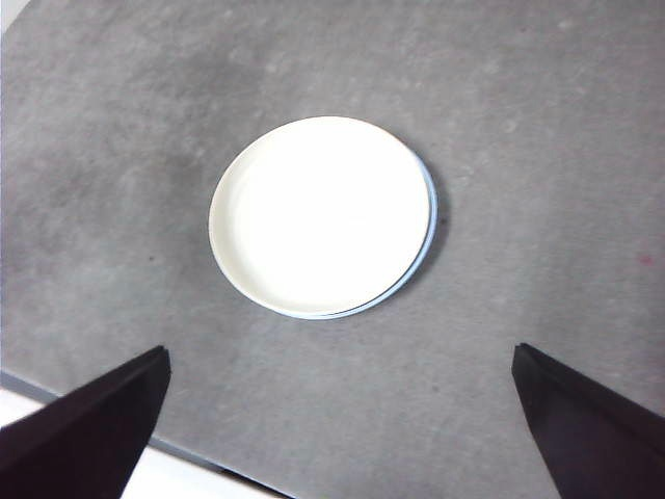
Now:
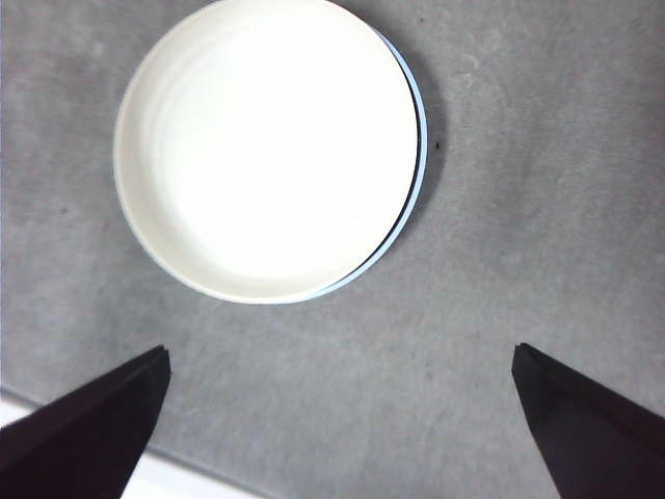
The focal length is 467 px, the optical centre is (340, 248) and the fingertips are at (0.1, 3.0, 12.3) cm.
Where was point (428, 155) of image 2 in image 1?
[436, 227]
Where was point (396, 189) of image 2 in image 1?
[411, 240]
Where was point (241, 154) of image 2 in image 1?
[298, 219]
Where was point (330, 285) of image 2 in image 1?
[358, 306]
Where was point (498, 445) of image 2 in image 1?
[492, 448]
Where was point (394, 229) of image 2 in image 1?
[409, 269]
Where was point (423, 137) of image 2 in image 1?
[433, 212]
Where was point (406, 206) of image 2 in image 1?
[419, 254]
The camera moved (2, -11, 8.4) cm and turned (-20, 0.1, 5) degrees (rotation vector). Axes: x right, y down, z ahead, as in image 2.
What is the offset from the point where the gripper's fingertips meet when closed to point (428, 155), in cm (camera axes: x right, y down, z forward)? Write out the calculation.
Match in image 1: (436, 227)
Lens distortion: small
Corrected for the turn = (436, 227) rotated by (20, -0.1, -5) degrees = (433, 45)
Shift in y = 45 − 155 = -110 px
Pixels from centre = 45 − 248 = -203 px
Depth = (focal length × move down − pixels from centre × move ahead) ÷ shift = (467 × (-11) − (-203) × 8.4) ÷ (-110) = (-5137 − (-1705.2)) ÷ (-110) = -3431.8 ÷ (-110) = 31.2 cm
Right of the camera = (x − centre x) × depth ÷ focal length = (428 − 340) × 31.2 ÷ 467 = 5.9 cm
Down from the camera = (y − centre y) × depth ÷ focal length = (155 − 248) × 31.2 ÷ 467 = -6.2 cm
From the fingertips = (right, down, depth) − fingertips = (5.9, -6.2, 31.2) − (0.1, 3.0, 12.3) = (5.8, -9.2, 18.9) cm
Between the fingers? no
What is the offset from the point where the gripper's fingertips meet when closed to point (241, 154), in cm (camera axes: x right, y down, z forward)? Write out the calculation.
Match in image 1: (298, 219)
Lens distortion: small
Corrected for the turn = (298, 219) rotated by (20, -0.1, -5) degrees = (283, 49)
Shift in y = 49 − 154 = -105 px
Pixels from centre = 49 − 248 = -199 px
Depth = (focal length × move down − pixels from centre × move ahead) ÷ shift = (467 × (-11) − (-199) × 8.4) ÷ (-105) = (-5137 − (-1671.6)) ÷ (-105) = -3465.4 ÷ (-105) = 33.0 cm
Right of the camera = (x − centre x) × depth ÷ focal length = (241 − 340) × 33.0 ÷ 467 = -7.0 cm
Down from the camera = (y − centre y) × depth ÷ focal length = (154 − 248) × 33.0 ÷ 467 = -6.6 cm
From the fingertips = (right, down, depth) − fingertips = (-7.0, -6.6, 33.0) − (0.1, 3.0, 12.3) = (-7.1, -9.6, 20.7) cm
Between the fingers? no
